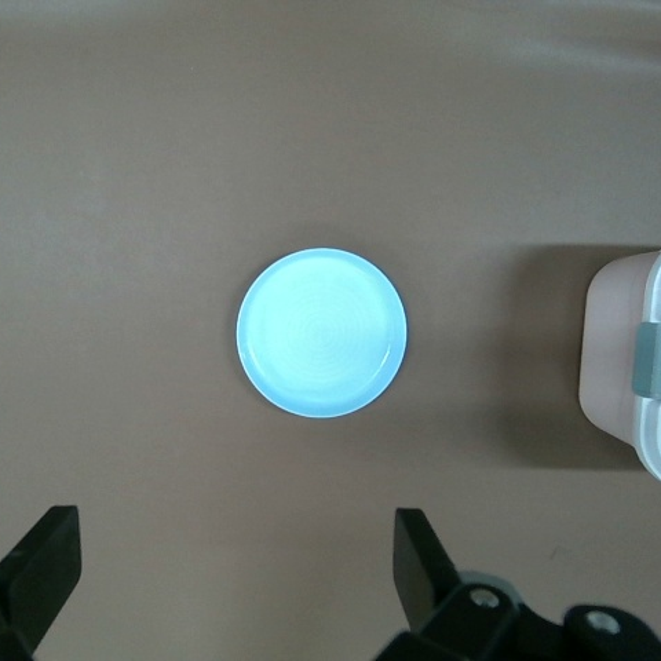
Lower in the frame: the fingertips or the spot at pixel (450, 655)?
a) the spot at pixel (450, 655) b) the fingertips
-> a)
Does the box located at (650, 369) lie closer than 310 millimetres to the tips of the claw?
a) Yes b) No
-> b)
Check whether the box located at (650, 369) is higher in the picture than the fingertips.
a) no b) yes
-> b)
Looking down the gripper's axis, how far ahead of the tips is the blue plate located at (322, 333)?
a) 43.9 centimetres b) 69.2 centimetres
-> a)
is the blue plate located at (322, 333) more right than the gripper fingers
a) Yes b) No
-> a)
